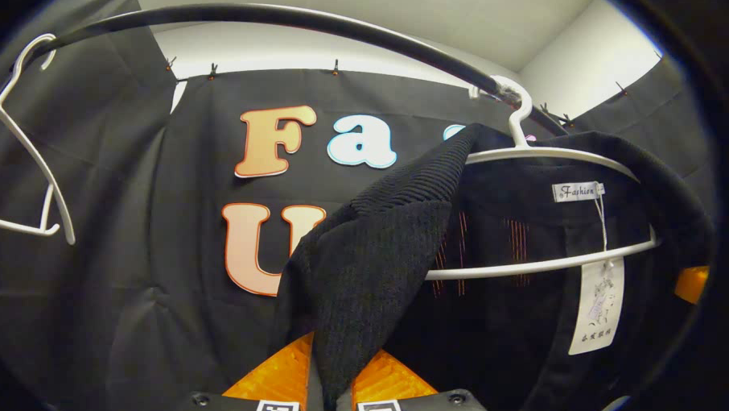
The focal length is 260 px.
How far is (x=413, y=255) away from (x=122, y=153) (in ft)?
2.968

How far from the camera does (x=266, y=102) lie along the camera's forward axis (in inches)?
35.57

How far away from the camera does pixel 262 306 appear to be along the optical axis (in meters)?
0.693

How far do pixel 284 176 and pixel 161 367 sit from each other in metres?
0.883

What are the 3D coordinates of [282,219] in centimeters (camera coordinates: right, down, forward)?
(-25.6, 5.0, 77.0)

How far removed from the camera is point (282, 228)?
30.00 inches

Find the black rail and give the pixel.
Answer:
(266, 18)

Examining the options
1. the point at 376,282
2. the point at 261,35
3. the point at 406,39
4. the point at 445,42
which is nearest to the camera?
the point at 376,282

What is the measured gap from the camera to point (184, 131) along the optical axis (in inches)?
31.69

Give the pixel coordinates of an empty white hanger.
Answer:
(34, 147)

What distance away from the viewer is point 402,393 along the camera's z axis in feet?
0.245

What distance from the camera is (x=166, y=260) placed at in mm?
660

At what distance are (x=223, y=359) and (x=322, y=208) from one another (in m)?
0.689

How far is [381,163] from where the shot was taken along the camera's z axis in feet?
2.835

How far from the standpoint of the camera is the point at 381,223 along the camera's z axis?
122 mm

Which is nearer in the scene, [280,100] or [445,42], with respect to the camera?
[280,100]

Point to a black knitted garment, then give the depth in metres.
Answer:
(379, 258), 0.113 metres

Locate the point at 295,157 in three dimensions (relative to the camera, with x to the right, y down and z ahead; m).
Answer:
(-0.231, -0.187, 0.841)

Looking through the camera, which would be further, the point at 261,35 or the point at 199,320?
the point at 261,35

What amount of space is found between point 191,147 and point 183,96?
35.2 cm
